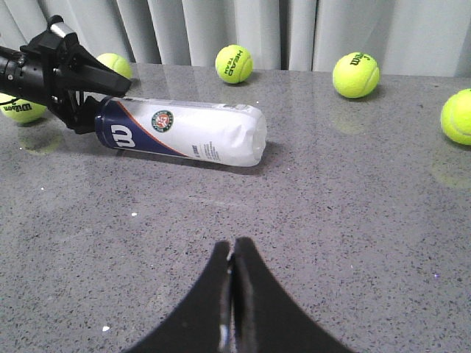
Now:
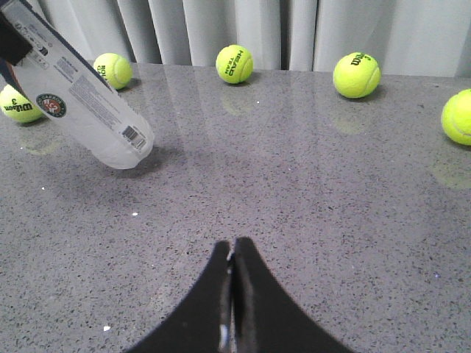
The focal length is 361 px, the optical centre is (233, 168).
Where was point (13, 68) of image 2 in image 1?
moved
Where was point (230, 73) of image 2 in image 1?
[230, 73]
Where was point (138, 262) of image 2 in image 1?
[137, 263]
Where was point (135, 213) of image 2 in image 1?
[134, 213]
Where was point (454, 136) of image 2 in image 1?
[453, 136]
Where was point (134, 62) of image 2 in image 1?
[133, 62]
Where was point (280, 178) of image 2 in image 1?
[279, 178]
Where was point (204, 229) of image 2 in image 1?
[203, 229]
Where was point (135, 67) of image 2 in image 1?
[134, 67]
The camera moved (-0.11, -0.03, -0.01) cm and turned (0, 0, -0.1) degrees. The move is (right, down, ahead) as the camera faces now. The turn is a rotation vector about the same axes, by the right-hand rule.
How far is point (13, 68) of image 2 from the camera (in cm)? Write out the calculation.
In image 1: it moved, so can't triangulate
Depth ≈ 33.3 cm
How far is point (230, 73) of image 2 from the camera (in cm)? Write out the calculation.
In image 1: (230, 73)
Lens distortion: small
With the camera's turn undone = (230, 73) rotated by (0, 0, 0.1) degrees = (230, 73)
Disparity in x = 230 − 230 = 0 px, too small to triangulate
Depth ≈ 64.1 cm
